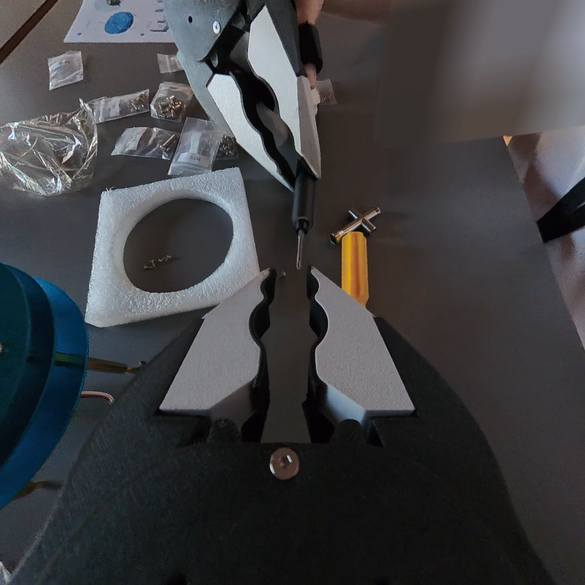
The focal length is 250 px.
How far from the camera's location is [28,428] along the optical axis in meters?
0.093

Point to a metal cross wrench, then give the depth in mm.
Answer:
[354, 223], 189 mm

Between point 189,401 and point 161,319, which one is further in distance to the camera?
point 161,319

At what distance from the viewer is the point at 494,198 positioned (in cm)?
20.3

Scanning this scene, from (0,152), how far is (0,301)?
0.707 feet

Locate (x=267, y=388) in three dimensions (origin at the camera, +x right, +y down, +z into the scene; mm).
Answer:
(-14, 55, 140)

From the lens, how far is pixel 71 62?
30.3cm

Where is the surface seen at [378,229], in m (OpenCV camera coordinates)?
(0.068, -0.050, 0.196)

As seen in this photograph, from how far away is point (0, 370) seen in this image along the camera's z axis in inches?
3.50

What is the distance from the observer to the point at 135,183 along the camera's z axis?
22.5 cm

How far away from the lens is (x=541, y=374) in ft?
0.492

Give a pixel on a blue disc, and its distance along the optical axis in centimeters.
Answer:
(31, 364), 10.0 centimeters

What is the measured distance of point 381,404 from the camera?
65 mm

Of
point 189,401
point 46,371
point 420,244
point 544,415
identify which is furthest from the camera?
point 420,244

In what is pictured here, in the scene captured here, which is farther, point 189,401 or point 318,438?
point 318,438

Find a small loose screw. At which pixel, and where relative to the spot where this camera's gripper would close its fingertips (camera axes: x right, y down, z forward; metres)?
[282, 274], offset (-0.007, 0.001, 0.029)

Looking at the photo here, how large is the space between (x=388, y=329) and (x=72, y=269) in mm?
234

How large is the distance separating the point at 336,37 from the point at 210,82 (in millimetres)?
230

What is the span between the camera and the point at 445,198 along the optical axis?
20.5 cm

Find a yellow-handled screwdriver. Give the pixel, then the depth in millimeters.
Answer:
(354, 269), 166 millimeters

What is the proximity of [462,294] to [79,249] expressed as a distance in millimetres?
296
